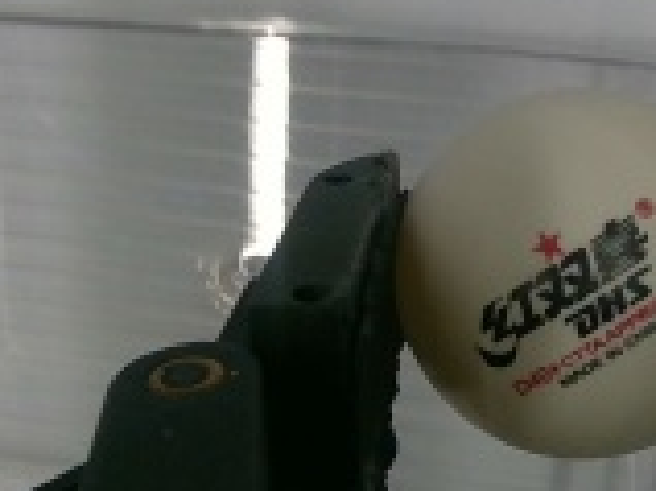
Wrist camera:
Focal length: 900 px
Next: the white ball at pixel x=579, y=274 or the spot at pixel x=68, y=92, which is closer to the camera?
Looking at the white ball at pixel x=579, y=274 and the spot at pixel x=68, y=92, the camera sits closer to the white ball at pixel x=579, y=274.
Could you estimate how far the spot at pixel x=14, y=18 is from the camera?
The depth of the spot at pixel x=14, y=18 is 10.4 inches.
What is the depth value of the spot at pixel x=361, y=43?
The camera sees the spot at pixel x=361, y=43 at a depth of 9.3 inches.
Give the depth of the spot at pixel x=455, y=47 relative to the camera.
Relative to the camera, the spot at pixel x=455, y=47 sits at a depth of 9.0 inches.
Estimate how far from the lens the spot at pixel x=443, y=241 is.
The distance between the lens and the spot at pixel x=443, y=241 is 3.5 inches.
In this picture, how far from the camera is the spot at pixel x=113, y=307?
The camera sees the spot at pixel x=113, y=307 at a depth of 11.3 inches.
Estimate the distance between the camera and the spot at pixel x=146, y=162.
The spot at pixel x=146, y=162 is at a depth of 10.5 inches.
